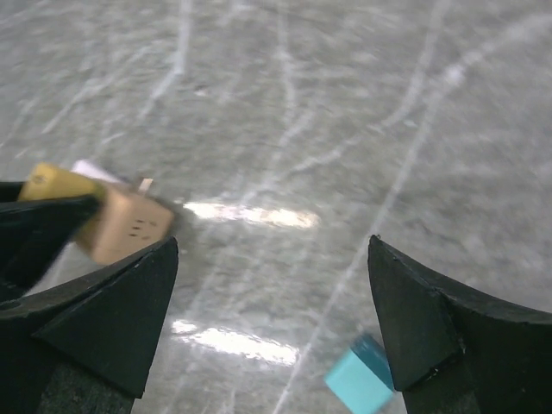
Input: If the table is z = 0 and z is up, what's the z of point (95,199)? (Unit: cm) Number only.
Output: 7.4
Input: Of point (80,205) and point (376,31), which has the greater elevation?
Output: point (80,205)
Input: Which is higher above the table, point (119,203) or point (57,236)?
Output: point (57,236)
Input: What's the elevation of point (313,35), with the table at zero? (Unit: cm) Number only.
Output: 0.0
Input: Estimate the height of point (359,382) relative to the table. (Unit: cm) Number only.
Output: 2.6
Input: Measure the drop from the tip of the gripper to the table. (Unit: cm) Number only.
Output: 14.3
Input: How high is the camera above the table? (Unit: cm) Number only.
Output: 28.8
